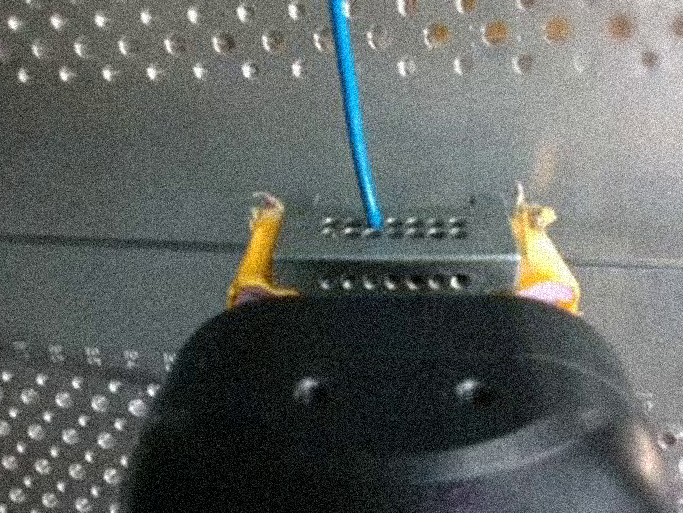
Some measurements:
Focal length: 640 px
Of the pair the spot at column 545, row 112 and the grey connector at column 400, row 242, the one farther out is the spot at column 545, row 112.
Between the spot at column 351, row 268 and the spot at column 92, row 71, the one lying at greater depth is the spot at column 92, row 71.
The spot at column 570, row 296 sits 0.11 m from the camera.
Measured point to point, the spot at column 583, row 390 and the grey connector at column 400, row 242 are 0.05 m apart.
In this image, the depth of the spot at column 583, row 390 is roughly 0.07 m.
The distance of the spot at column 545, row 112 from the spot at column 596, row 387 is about 0.17 m.
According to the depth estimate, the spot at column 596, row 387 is 0.07 m from the camera.
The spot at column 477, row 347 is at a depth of 0.08 m.
